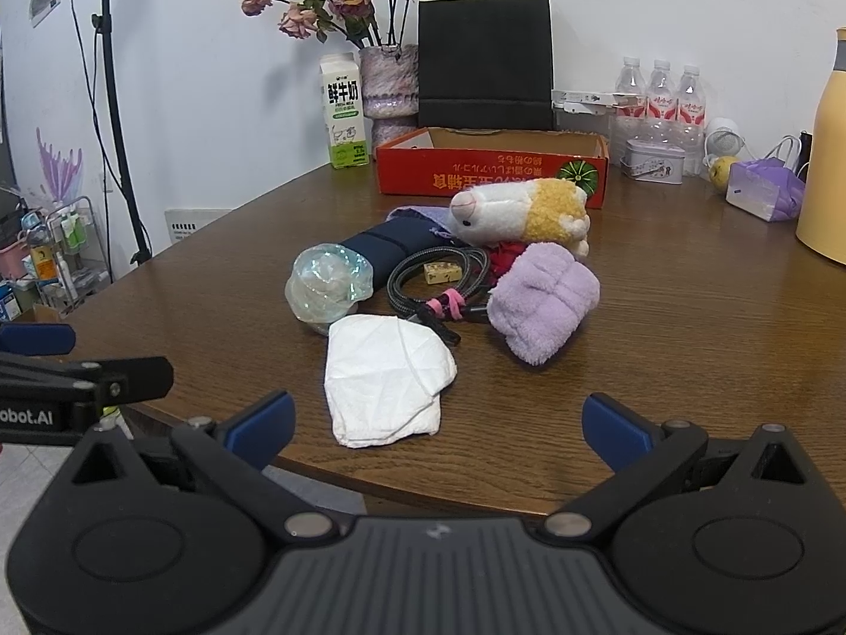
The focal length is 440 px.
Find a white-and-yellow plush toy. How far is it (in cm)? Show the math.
Pixel: (522, 216)
Edges: (450, 204), (589, 221)
Apparent span = sqrt((589 - 450)^2 + (221 - 204)^2) = 140 px
Real span ≈ 11.5 cm
Distance = focal length * real span / apparent span = 440 * 11.5 / 140 = 36.1 cm
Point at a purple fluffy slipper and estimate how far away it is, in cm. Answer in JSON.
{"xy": [543, 299], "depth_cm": 26.8}
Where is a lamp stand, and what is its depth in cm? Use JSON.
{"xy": [109, 60], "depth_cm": 65.9}
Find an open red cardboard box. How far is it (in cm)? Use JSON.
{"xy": [492, 162], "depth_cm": 57.6}
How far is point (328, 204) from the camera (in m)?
0.632
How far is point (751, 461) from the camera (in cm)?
6.5
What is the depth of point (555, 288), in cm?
27.4
